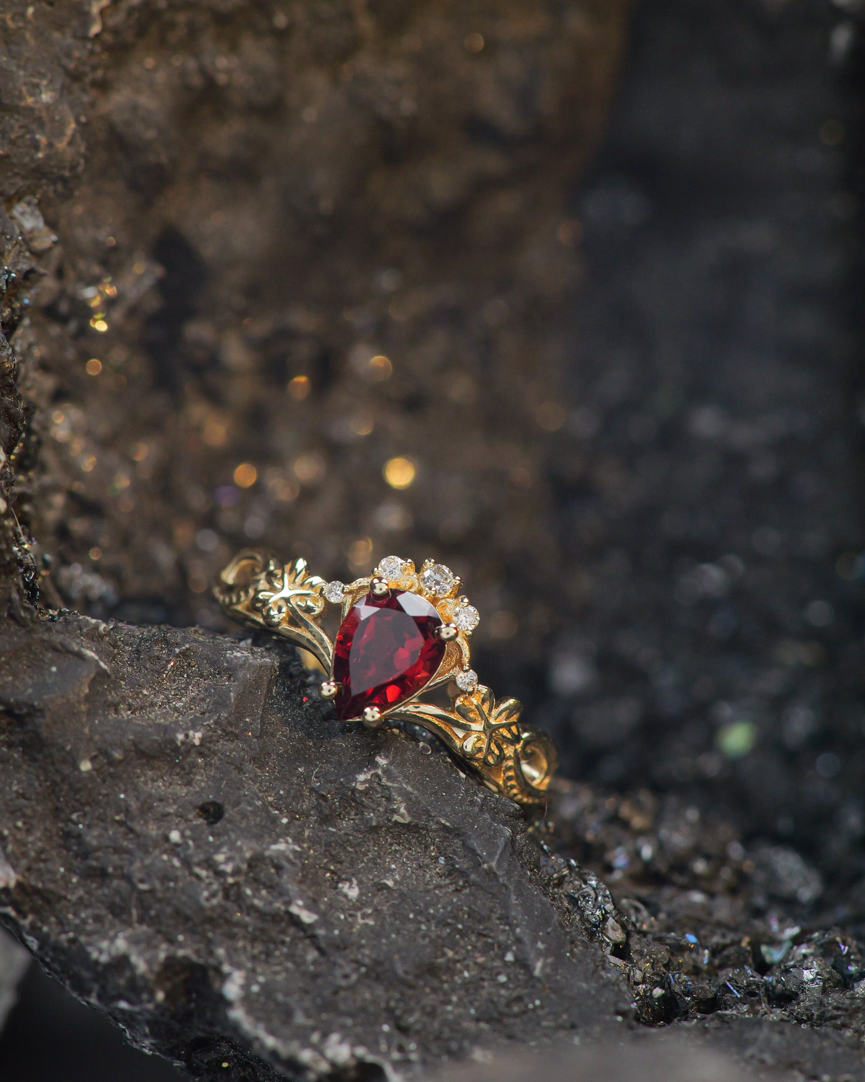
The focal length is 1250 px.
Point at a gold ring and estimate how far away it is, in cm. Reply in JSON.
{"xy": [396, 659], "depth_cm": 6.5}
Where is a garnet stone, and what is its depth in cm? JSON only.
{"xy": [385, 651], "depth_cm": 6.5}
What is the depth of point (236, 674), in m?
0.065
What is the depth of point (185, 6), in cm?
7.7
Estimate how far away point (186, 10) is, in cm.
7.7
